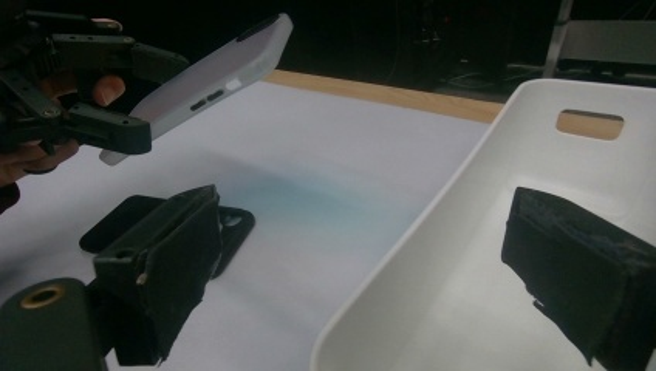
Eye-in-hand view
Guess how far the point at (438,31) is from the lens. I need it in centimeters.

183.4cm

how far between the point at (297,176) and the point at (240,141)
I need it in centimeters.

13.0cm

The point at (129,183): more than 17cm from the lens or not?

yep

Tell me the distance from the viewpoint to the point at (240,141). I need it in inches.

18.0in

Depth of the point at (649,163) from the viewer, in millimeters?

237mm

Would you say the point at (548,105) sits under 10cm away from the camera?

nope

